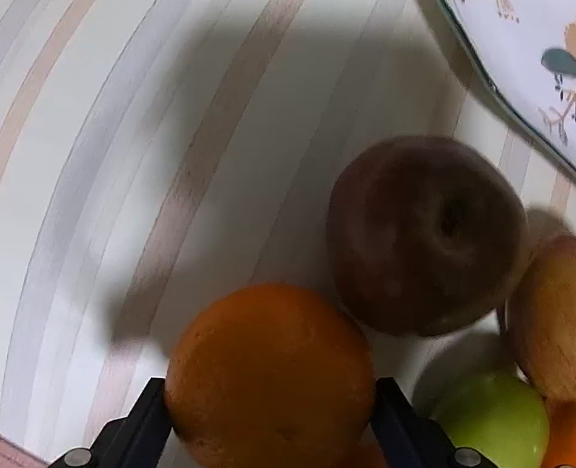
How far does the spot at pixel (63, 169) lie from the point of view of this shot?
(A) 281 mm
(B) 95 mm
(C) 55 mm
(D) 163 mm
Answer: (B)
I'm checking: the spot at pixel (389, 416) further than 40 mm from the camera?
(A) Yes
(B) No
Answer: (A)
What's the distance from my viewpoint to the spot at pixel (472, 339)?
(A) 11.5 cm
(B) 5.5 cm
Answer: (A)
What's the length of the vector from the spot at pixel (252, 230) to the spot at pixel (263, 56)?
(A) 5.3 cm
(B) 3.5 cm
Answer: (A)
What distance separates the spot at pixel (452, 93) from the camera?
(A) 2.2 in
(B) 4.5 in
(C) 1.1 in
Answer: (B)
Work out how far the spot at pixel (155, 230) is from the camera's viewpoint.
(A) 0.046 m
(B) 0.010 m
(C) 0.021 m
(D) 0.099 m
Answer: (D)
